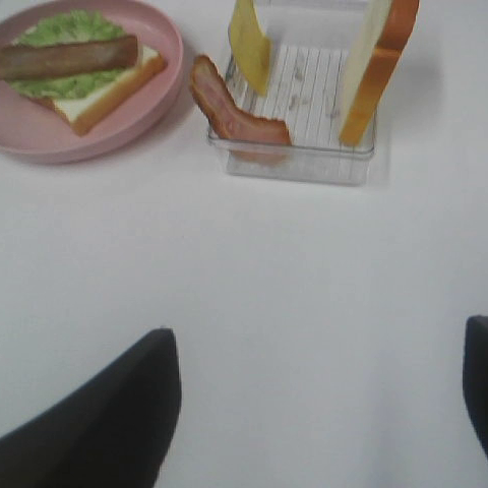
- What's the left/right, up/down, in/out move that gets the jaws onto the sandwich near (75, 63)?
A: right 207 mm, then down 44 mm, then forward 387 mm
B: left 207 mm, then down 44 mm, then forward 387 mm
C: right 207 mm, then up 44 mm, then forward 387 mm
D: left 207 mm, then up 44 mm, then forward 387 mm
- D
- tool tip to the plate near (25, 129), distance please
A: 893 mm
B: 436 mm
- B
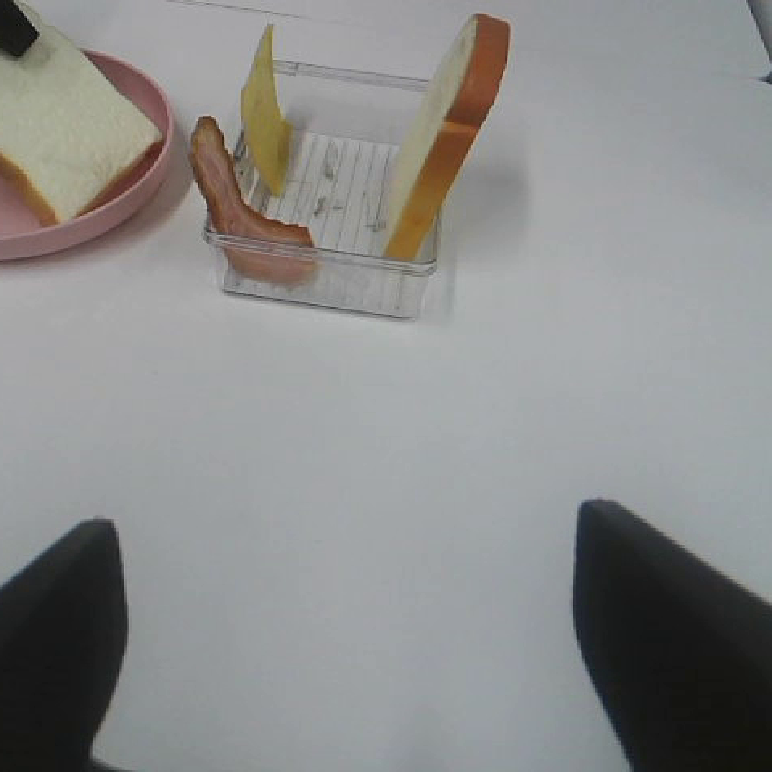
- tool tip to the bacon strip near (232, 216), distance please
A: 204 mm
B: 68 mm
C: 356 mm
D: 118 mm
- C
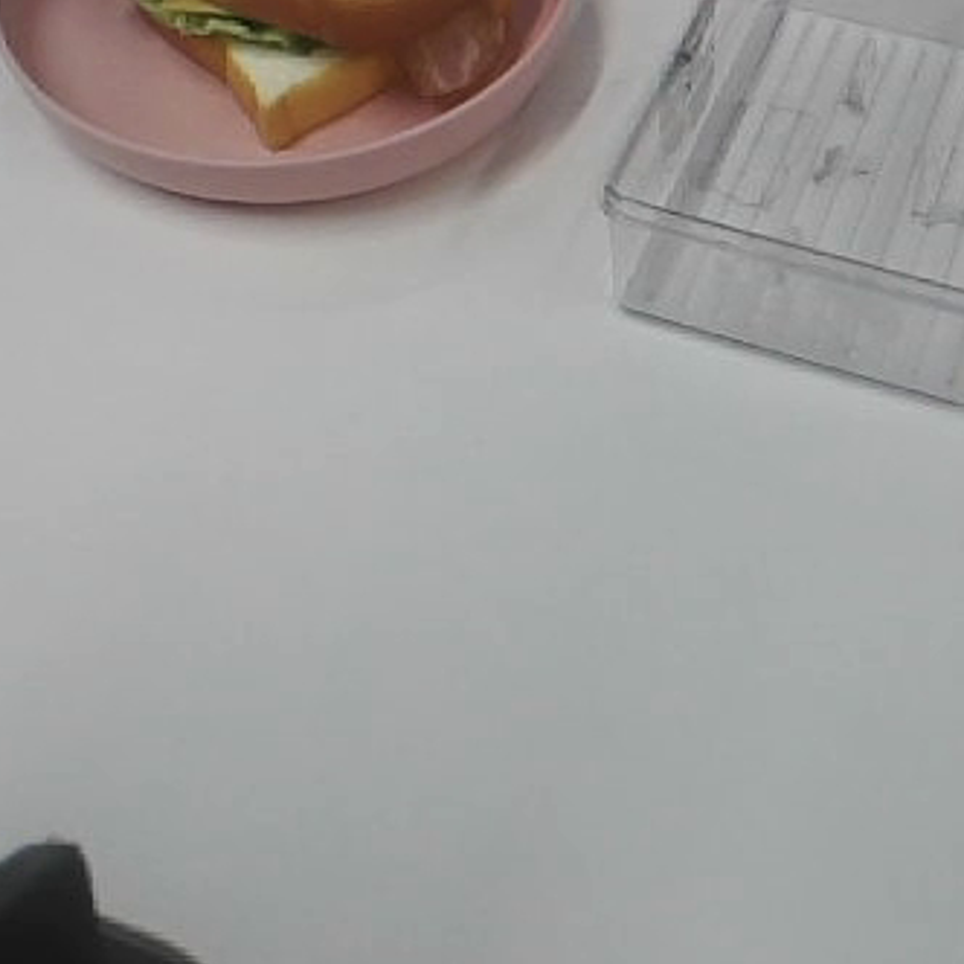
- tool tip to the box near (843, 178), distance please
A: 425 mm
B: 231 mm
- A
